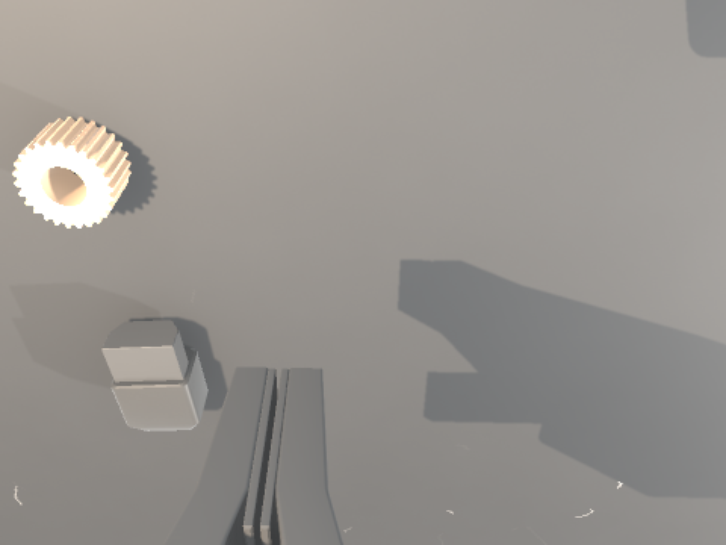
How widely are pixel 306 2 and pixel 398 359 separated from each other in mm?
125

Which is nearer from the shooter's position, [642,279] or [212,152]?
[212,152]

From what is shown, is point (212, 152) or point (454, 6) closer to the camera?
point (454, 6)

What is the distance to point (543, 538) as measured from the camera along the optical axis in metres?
0.29

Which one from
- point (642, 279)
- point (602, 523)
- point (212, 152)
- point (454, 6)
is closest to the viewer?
point (454, 6)

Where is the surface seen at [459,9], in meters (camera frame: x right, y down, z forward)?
(0.023, -0.064, 0.150)

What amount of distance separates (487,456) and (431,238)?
0.11 meters

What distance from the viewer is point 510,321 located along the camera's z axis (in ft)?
0.69

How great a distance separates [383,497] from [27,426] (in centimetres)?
15.4

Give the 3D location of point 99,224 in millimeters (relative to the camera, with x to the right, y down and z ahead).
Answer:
(-82, -15, 185)

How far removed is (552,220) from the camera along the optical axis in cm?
18.7

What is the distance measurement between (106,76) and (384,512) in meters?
0.22

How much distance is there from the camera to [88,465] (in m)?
0.26

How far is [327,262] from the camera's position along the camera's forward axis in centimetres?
19.5

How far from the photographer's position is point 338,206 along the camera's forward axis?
183 millimetres

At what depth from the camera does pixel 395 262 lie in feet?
0.64

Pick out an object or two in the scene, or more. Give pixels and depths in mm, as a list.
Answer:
- plug (155, 376): 203 mm
- gear (65, 186): 168 mm

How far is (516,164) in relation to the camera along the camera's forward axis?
0.17m
